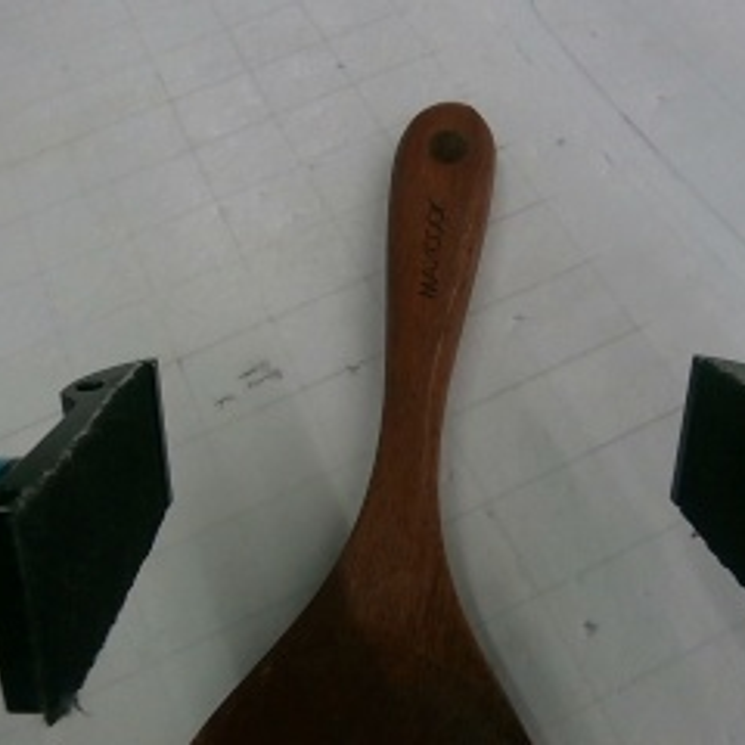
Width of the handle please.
The width of the handle is 1.6 cm.
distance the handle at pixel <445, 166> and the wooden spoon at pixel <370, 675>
Going straight from the handle at pixel <445, 166> to the wooden spoon at pixel <370, 675> covers 10.8 cm.
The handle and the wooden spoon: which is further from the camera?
Comparing the handle with the wooden spoon, the object at greater depth is the handle.
